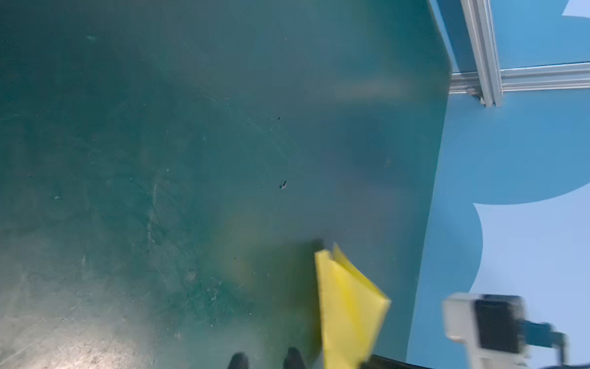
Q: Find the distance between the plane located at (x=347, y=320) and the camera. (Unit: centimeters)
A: 36.1 cm
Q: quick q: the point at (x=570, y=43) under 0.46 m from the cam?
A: nope
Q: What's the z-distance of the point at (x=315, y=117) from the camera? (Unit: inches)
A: 13.1 in
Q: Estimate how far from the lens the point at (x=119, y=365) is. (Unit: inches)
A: 7.8 in
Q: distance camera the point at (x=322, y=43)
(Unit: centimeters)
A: 32.8 cm
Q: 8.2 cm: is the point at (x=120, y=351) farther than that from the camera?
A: yep
